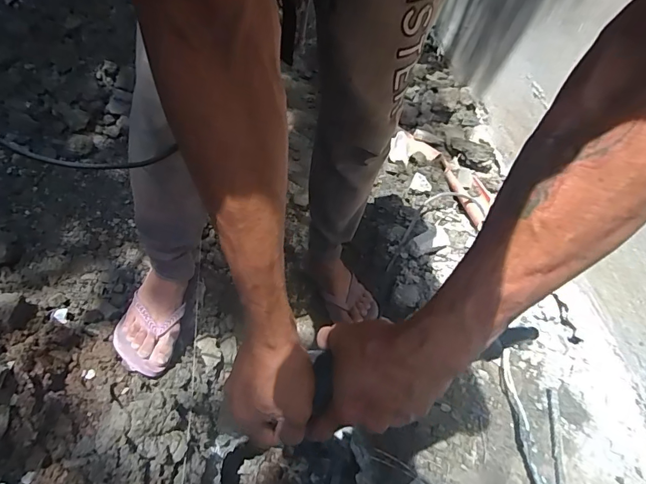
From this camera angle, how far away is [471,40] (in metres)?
1.385

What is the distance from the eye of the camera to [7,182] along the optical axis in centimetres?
84.3

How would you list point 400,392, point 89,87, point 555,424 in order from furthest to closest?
point 89,87
point 555,424
point 400,392

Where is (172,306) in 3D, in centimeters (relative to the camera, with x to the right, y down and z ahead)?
(-25.7, 10.9, 68.0)

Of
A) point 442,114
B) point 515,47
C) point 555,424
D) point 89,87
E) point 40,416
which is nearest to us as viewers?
point 40,416

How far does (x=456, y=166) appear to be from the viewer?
3.748 ft

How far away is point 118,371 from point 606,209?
0.631m

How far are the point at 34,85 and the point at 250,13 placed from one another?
1.134 m

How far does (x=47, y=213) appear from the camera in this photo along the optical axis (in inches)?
32.08

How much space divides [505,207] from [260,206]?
15.2cm

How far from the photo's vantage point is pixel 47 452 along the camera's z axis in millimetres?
474

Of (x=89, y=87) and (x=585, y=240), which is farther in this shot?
(x=89, y=87)

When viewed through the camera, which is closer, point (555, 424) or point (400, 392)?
point (400, 392)

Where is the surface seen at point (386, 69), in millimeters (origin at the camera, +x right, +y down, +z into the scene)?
(79, -227, 573)

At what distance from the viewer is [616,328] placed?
80.3 centimetres

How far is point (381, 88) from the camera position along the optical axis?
58.8 cm

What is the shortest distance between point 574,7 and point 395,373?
1.017 meters

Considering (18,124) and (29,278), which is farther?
(18,124)

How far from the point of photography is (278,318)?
1.046ft

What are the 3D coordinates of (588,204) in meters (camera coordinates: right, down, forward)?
(0.137, -0.020, 0.244)

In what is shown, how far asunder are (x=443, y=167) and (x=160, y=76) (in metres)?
1.007

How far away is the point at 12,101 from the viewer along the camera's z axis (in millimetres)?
970

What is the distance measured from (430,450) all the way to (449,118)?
0.932m
